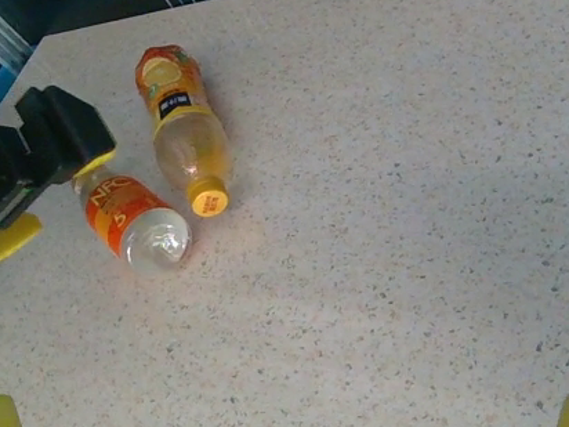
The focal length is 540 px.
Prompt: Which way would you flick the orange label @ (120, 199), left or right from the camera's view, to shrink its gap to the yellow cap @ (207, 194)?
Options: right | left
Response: right

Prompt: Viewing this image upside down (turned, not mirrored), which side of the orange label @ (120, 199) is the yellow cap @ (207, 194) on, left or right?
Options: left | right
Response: left

